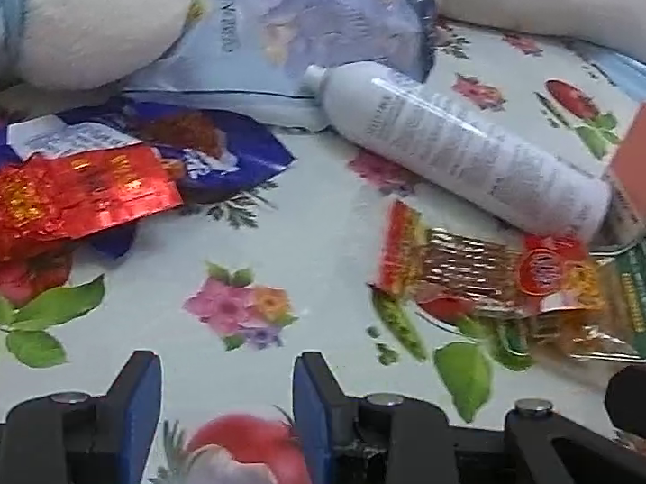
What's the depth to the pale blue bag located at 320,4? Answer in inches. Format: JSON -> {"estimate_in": 18.6}
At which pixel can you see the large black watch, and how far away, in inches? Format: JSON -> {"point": null, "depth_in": null}
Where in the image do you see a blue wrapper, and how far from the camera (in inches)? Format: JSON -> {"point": [220, 159], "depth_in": 17.0}
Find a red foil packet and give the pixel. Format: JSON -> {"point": [73, 200]}
